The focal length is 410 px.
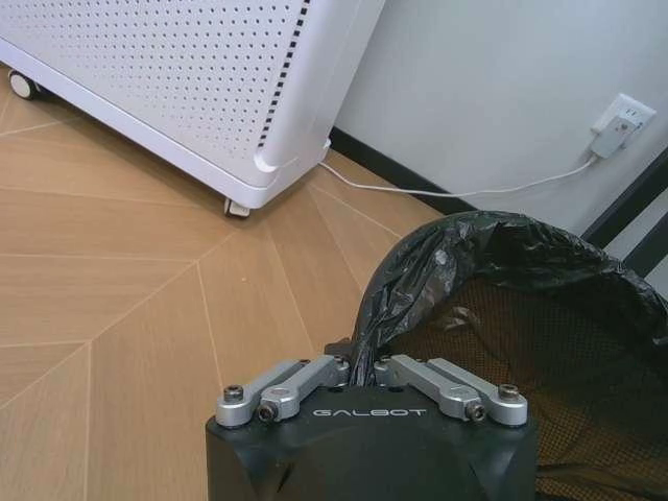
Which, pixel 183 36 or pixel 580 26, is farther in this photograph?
pixel 580 26

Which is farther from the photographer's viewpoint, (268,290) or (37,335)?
(268,290)

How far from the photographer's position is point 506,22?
0.874 metres

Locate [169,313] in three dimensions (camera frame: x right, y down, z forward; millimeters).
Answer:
(-220, 79, 546)

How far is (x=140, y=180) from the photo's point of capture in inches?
28.62

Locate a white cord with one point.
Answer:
(450, 194)

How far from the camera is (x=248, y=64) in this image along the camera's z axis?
569 millimetres

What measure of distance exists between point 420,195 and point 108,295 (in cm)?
80.3

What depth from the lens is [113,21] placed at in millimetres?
612

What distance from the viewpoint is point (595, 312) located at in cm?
25.1

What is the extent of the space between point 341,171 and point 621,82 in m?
0.635

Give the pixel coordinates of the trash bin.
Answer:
[522,314]

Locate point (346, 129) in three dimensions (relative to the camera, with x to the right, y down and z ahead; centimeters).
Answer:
(2.9, -33.8, 111.5)

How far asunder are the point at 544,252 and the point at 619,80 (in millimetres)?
841

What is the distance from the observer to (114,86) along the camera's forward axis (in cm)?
66.7

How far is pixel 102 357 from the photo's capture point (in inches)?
18.46

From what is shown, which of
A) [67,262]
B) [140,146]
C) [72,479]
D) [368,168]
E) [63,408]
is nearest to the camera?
[72,479]

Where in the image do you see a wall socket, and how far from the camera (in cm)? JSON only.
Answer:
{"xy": [623, 114], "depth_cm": 86.3}

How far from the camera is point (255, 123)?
0.610 metres

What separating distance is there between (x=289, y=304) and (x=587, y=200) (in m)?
0.775
